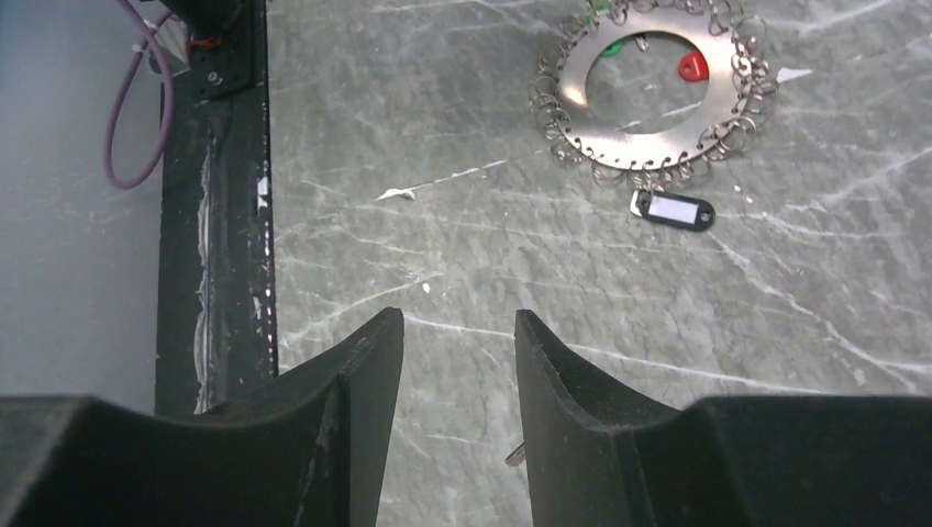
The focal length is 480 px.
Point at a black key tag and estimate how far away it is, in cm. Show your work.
Location: (668, 209)
Endpoints: (631, 201), (714, 219)
Apparent span = √((714 − 631)² + (219 − 201)²) = 85 px
Real span ≈ 5.5 cm
Depth = focal length × real span / apparent span = 480 × 5.5 / 85 = 31.1 cm
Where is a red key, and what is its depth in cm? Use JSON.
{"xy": [694, 68], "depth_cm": 34.6}
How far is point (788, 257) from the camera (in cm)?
29.9
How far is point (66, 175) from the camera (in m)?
0.51
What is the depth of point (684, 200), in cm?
32.2
